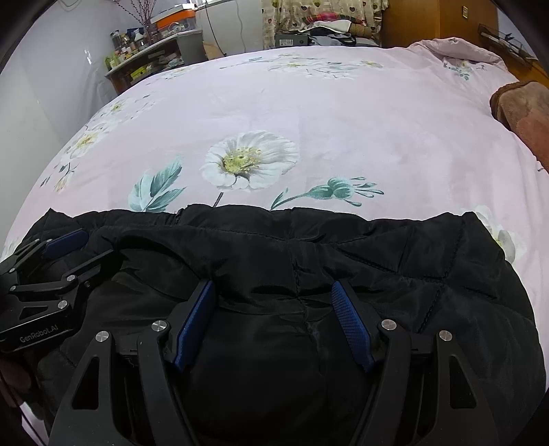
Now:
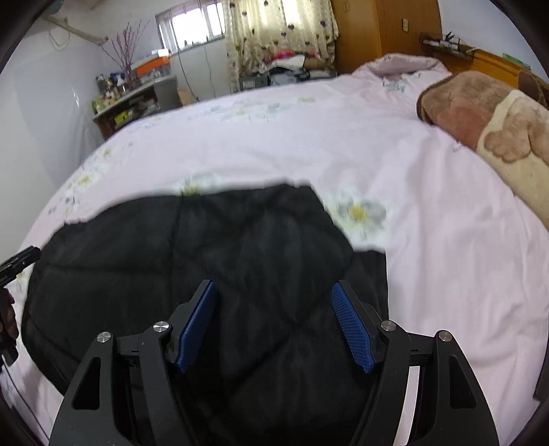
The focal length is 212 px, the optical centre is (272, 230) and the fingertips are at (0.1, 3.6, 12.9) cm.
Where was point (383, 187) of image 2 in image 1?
[504, 211]
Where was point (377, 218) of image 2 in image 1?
[508, 257]
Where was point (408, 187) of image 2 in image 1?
[525, 216]
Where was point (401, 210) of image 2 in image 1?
[525, 249]
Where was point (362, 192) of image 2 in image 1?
[492, 214]
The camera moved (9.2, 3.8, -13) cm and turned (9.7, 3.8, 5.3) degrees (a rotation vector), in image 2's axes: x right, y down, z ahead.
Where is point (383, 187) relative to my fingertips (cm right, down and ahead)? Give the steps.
Match in image 1: (504, 211)
Lens distortion: too large to triangulate
Depth by eye ≈ 27.4 cm
Right of the camera ≈ 16.0 cm
Down from the camera ≈ -6.2 cm
Offset = (right, down, depth) - fingertips = (16.0, -6.2, 27.4) - (0.1, 3.6, 12.9) = (15.9, -9.8, 14.5) cm
If I closed now, would that point be between the fingertips? no
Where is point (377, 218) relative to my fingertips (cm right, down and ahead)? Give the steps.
Match in image 1: (508, 257)
Lens distortion: too large to triangulate
Depth by eye ≈ 24.0 cm
Right of the camera ≈ 13.0 cm
Down from the camera ≈ -1.5 cm
Offset = (right, down, depth) - fingertips = (13.0, -1.5, 24.0) - (0.1, 3.6, 12.9) = (12.9, -5.1, 11.1) cm
If I closed now, would that point be between the fingertips? no
